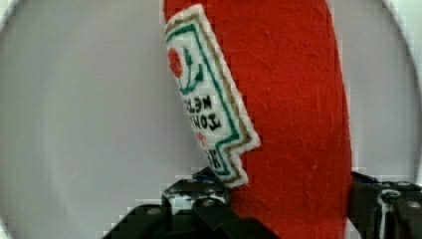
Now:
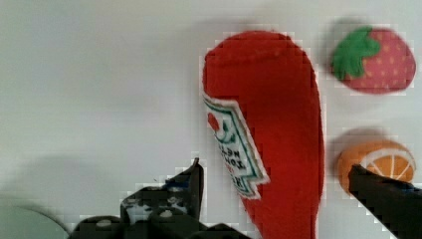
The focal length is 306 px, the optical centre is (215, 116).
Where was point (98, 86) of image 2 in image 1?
out of view
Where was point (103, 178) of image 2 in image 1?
out of view
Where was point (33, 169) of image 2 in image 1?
out of view
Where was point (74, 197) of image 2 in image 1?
out of view
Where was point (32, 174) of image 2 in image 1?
out of view
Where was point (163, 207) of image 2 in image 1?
on the gripper
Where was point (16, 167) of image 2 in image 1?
out of view
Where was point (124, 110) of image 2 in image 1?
out of view
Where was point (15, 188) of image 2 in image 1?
out of view
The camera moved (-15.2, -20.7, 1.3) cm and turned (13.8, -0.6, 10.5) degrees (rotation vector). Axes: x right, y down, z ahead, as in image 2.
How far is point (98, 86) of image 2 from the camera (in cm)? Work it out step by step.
Same point in image 1: out of view, so can't triangulate
Depth ≈ 22.8 cm
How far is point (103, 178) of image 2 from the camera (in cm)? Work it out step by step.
Same point in image 1: out of view, so can't triangulate
Depth ≈ 22.7 cm
